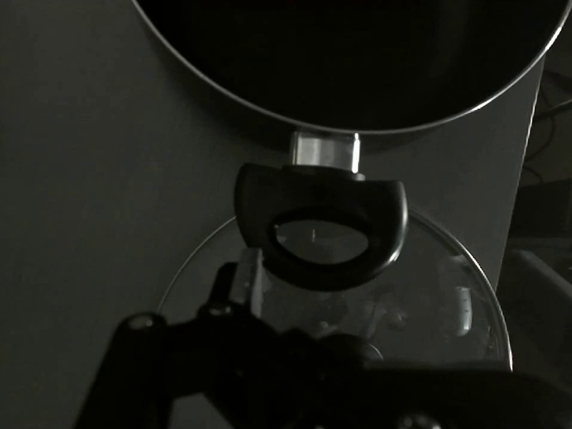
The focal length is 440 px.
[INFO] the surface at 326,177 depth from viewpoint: 21 cm
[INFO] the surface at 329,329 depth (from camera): 30 cm
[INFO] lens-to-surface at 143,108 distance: 31 cm
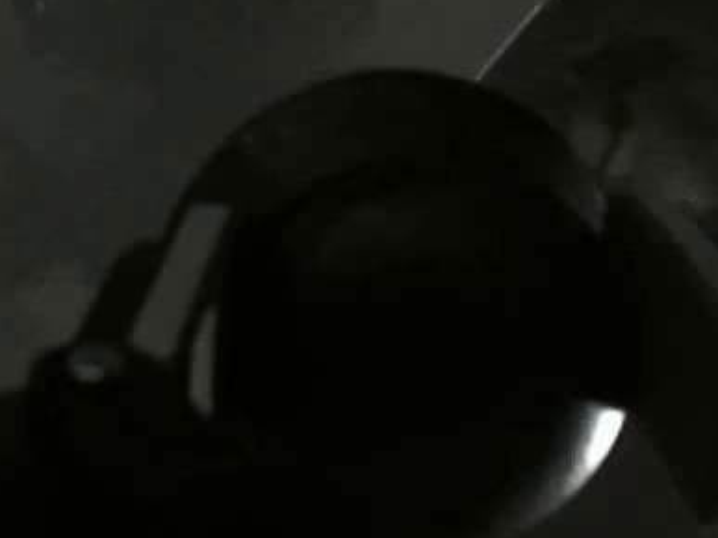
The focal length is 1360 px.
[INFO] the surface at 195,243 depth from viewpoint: 15 cm
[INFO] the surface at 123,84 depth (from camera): 26 cm
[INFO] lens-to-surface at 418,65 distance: 27 cm
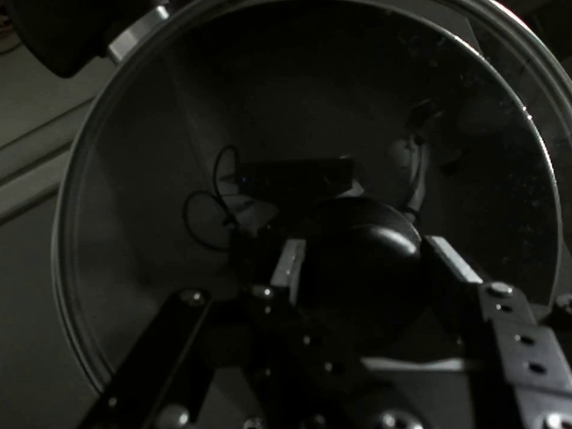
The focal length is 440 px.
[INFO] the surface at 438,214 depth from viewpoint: 21 cm
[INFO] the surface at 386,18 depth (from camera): 20 cm
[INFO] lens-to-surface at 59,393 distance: 32 cm
